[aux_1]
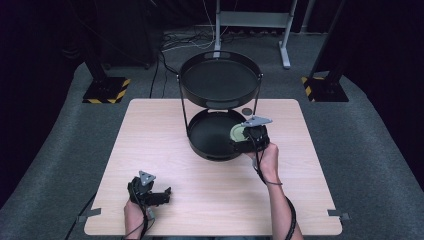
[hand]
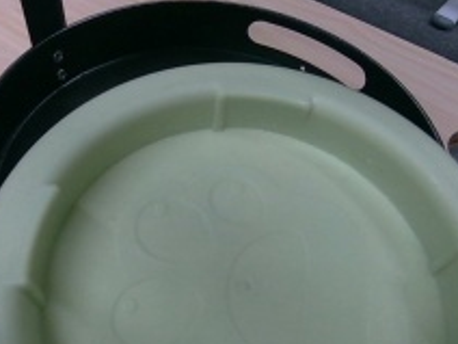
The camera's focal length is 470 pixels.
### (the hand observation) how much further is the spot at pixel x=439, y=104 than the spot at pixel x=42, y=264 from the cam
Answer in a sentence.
The extra depth of the spot at pixel x=439, y=104 over the spot at pixel x=42, y=264 is 11.0in.

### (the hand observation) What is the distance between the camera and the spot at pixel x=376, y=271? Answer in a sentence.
From the lens, the spot at pixel x=376, y=271 is about 3.1in away.

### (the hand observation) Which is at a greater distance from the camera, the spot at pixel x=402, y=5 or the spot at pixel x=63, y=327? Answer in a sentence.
From the camera's viewpoint, the farther of the spot at pixel x=402, y=5 and the spot at pixel x=63, y=327 is the spot at pixel x=402, y=5.

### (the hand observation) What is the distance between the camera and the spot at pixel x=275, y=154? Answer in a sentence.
From the lens, the spot at pixel x=275, y=154 is about 3.4in away.

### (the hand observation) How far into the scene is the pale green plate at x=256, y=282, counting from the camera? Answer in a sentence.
The pale green plate at x=256, y=282 has a depth from the camera of 3.0in.

